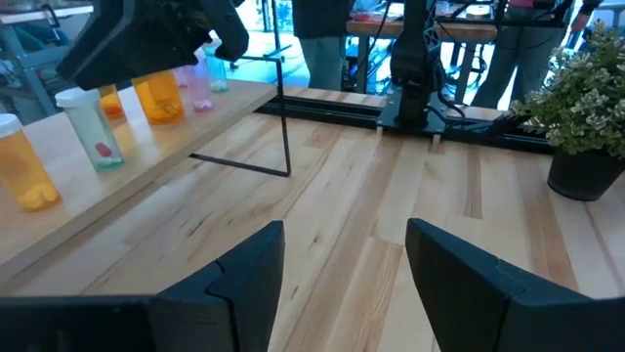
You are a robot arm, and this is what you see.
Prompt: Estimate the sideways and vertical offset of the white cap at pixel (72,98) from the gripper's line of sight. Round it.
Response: Left by 7 inches / up by 1 inch

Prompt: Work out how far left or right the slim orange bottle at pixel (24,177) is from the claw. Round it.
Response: Left by 8 inches

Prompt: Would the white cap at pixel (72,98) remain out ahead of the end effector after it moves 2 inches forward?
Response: Yes

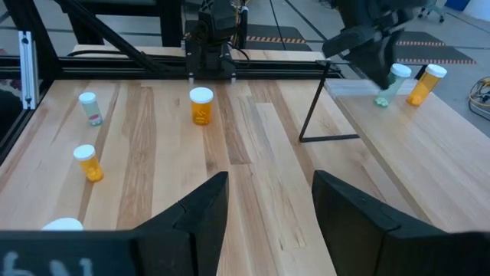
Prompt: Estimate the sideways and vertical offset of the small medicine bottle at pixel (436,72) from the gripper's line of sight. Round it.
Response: Right by 10 inches / up by 1 inch

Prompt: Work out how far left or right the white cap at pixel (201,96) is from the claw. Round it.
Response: Left by 4 inches

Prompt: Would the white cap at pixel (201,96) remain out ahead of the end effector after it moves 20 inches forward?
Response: No

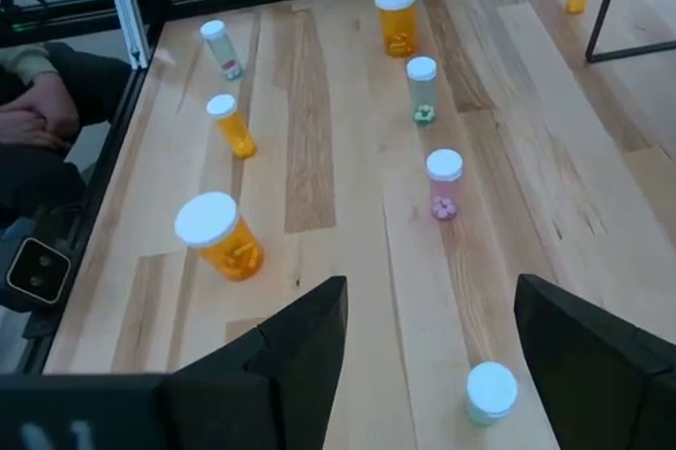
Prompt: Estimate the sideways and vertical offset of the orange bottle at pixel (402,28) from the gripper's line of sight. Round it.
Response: Left by 0 inches / up by 4 inches

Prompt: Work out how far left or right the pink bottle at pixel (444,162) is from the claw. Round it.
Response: Right by 1 inch

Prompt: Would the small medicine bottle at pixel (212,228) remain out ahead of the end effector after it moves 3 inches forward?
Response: Yes

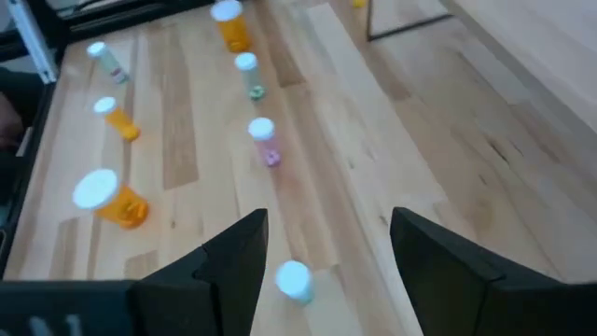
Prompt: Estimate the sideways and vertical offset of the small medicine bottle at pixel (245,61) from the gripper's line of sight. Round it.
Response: Left by 3 inches / up by 2 inches

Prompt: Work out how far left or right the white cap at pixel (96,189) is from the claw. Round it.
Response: Left by 9 inches

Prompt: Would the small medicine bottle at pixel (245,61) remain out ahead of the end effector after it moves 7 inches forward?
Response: Yes

